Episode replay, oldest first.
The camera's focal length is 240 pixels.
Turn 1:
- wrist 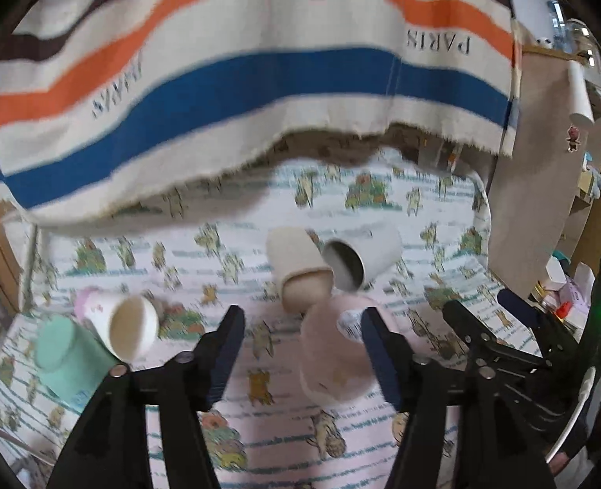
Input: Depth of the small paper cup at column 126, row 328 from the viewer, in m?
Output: Around 0.211 meters.
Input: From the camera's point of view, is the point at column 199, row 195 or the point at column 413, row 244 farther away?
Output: The point at column 413, row 244.
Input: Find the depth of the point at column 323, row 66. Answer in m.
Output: Around 0.226 meters.
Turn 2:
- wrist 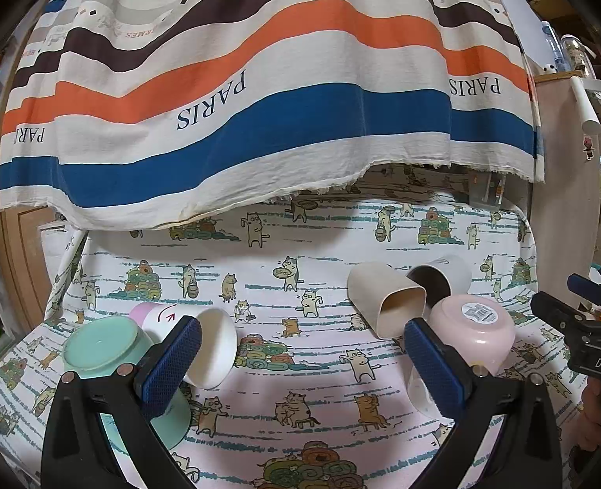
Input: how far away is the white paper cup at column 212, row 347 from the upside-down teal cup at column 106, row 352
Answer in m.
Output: Around 0.128 meters.
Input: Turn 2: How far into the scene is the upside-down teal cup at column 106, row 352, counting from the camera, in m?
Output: Around 0.107 meters.
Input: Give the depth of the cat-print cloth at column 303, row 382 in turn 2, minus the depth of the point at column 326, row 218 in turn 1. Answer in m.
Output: -0.169 meters.
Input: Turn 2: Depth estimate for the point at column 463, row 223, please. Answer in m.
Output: Around 0.368 meters.
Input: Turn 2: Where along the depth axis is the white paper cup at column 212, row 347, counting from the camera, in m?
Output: Around 0.224 meters.
